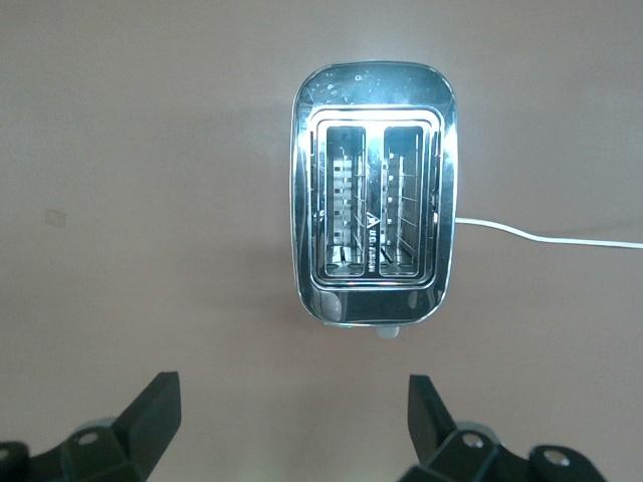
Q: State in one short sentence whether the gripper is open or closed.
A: The gripper is open.
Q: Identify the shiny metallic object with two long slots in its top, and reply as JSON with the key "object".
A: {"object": "toaster"}
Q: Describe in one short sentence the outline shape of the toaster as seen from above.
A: It is a rectangle with rounded corners.
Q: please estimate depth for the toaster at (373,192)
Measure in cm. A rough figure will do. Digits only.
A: 37
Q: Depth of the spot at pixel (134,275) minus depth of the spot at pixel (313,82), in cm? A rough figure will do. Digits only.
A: 22
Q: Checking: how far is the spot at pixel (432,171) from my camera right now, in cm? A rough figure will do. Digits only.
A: 36
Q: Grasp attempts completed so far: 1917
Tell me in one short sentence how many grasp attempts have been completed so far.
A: So far, 1917 grasp attempts have been completed.
